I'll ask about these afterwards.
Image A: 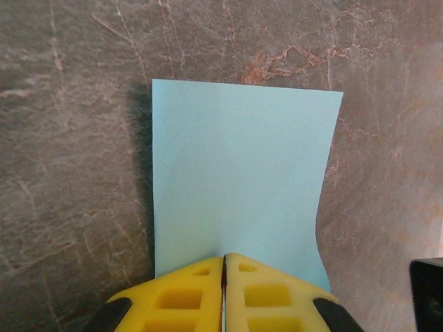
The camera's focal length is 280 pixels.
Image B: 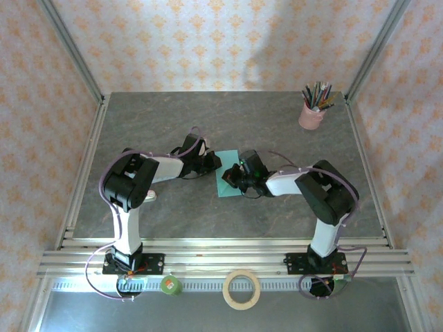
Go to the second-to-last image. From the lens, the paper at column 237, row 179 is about 9.9 centimetres away.
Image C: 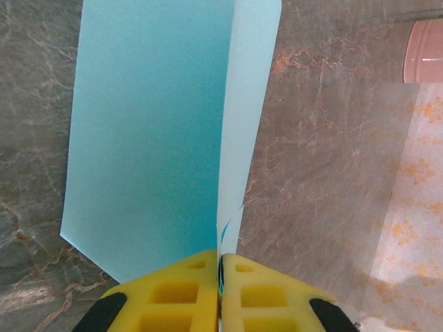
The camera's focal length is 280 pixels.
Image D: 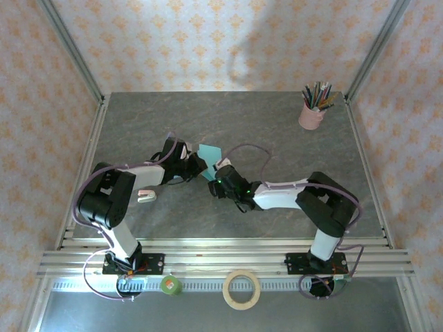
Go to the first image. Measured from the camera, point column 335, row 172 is 15.8 centimetres away.
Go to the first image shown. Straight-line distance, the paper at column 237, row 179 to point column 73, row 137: 5.5 centimetres.
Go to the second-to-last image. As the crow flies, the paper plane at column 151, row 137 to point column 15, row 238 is 5.2 centimetres.
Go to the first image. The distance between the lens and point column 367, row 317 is 23.4 centimetres.
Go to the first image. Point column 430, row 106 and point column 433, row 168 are 9.7 centimetres apart.
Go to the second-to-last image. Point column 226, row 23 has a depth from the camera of 11.6 centimetres.
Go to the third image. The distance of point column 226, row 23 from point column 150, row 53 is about 4.1 centimetres.
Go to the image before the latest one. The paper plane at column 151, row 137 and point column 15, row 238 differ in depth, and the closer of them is point column 15, row 238.
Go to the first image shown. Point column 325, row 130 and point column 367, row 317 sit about 18.7 centimetres from each other.
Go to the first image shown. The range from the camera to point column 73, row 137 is 6.1 centimetres.
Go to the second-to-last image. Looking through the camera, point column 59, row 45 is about 7.7 centimetres away.
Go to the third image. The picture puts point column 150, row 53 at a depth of 9.4 centimetres.
